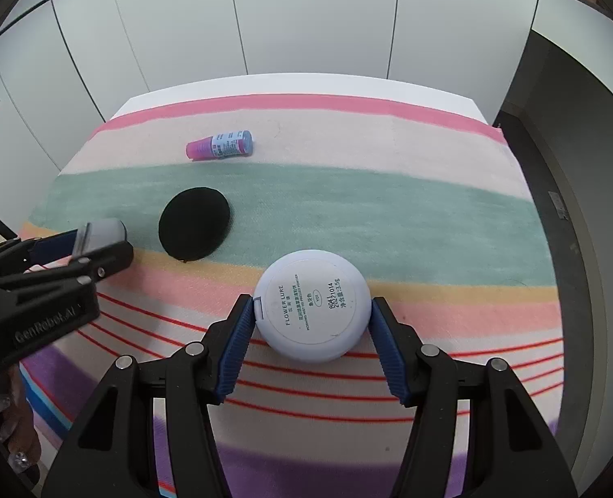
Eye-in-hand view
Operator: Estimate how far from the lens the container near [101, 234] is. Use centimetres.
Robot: 13.4
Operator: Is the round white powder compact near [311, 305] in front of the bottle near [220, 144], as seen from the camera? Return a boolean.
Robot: True
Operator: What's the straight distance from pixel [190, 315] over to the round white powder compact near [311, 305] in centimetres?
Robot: 7.7
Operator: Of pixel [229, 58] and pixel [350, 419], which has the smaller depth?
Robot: pixel [350, 419]
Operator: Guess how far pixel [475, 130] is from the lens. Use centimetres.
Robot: 20.4
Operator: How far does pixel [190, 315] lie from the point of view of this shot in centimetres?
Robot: 13.6
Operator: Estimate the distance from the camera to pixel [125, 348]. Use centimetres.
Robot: 12.5
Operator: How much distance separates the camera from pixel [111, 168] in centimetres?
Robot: 20.5
